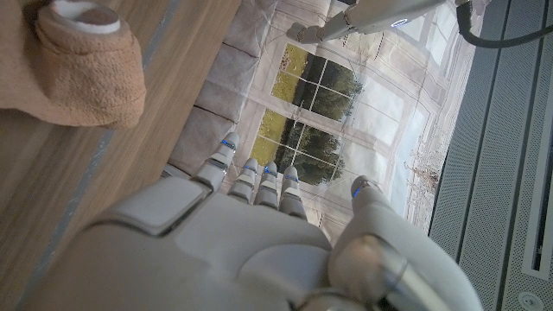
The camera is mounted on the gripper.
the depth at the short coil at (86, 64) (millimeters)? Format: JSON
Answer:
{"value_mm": 129}
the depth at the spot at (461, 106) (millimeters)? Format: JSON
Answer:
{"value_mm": 1449}
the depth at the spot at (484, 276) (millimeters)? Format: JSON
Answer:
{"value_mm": 1064}
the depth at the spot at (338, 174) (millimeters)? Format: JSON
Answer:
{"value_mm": 582}
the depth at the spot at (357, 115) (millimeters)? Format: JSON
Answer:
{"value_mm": 576}
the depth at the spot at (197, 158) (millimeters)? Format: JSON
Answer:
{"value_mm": 519}
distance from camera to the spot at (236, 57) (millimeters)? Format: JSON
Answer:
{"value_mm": 547}
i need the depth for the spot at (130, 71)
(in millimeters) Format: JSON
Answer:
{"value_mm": 150}
